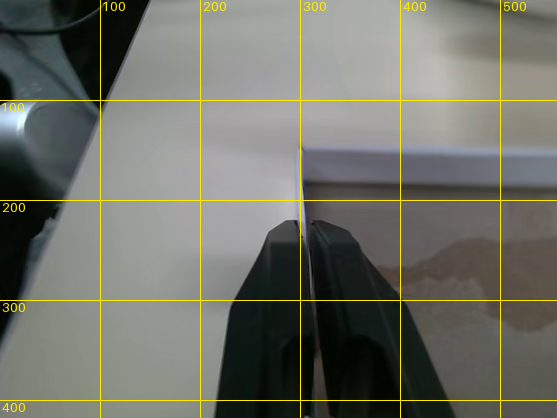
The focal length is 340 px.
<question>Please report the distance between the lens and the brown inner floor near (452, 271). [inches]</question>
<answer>Close to 4.7 inches.</answer>
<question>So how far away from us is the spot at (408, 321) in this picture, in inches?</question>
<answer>Depth: 2.5 inches.</answer>
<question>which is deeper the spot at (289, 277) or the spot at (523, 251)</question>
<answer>I'd go with the spot at (523, 251).</answer>
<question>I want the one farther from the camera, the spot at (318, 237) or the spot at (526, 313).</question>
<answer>The spot at (526, 313), by depth.</answer>
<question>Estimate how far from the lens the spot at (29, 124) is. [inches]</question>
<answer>About 11.1 inches from the camera.</answer>
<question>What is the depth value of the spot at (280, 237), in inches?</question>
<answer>Roughly 3.3 inches.</answer>
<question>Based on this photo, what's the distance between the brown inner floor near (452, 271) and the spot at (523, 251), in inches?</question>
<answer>The distance is about 1.1 inches.</answer>
